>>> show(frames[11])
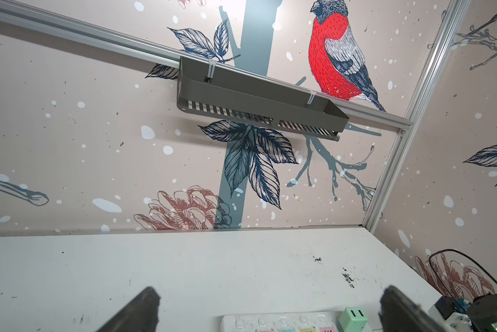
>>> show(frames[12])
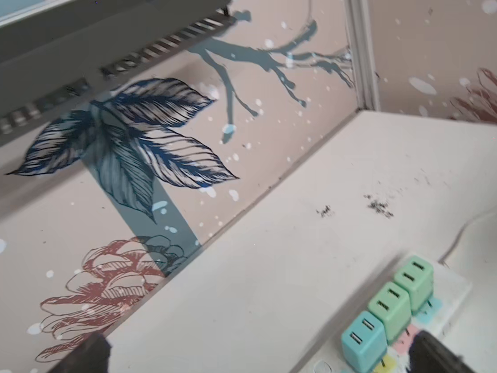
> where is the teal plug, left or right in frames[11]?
right
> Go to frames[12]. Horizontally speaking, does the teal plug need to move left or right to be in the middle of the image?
left
